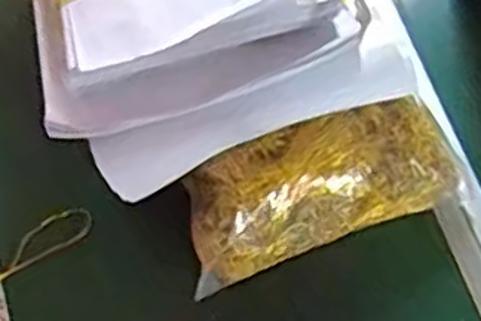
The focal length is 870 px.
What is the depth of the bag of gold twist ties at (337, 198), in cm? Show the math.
Edges: (190, 236), (445, 137)
Physical span: about 19.4 cm
Span in pixels = sqrt((445 - 190)^2 + (236 - 137)^2) = 274 px
Depth = focal length * physical span / span in pixels = 870 * 19.4 / 274 = 61.6 cm
